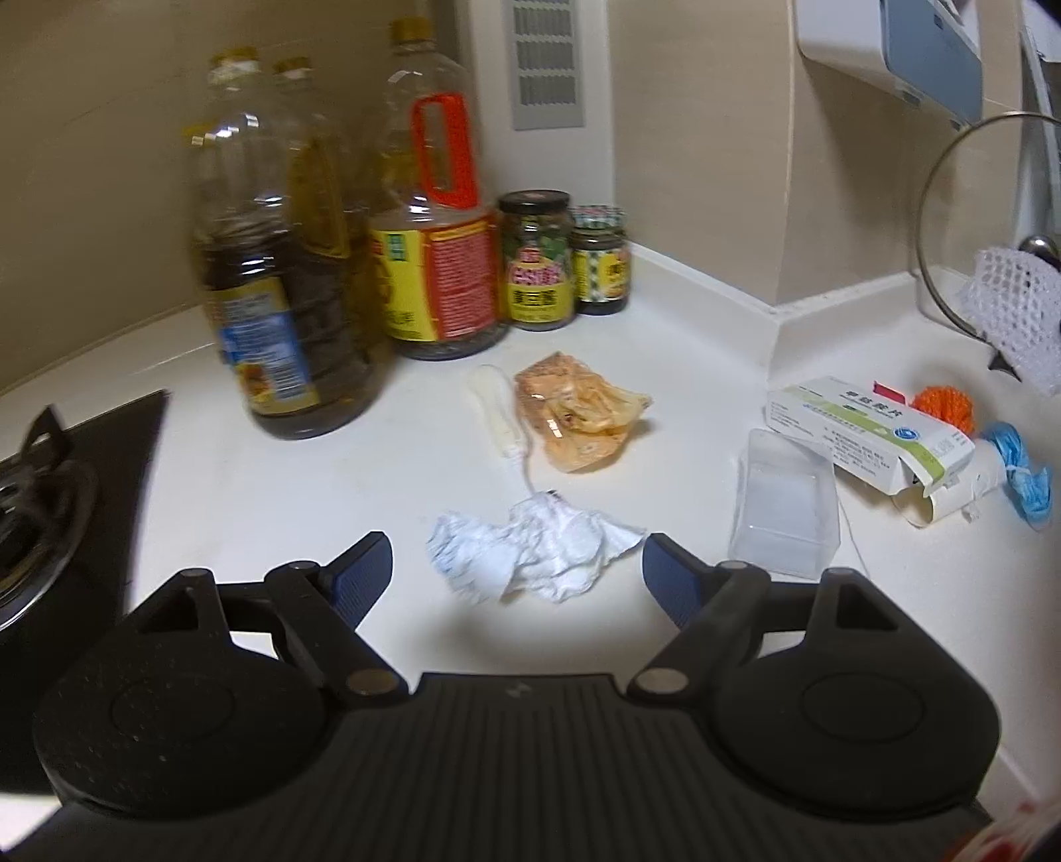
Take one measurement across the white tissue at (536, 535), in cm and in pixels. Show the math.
Real span ~ 5.0 cm
Opposite edges: (536, 594), (537, 492)
Apparent span = sqrt((537 - 536)**2 + (594 - 492)**2) = 102 px
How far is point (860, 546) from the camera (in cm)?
22.5
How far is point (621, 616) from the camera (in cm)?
21.7
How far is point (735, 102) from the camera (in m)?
0.294
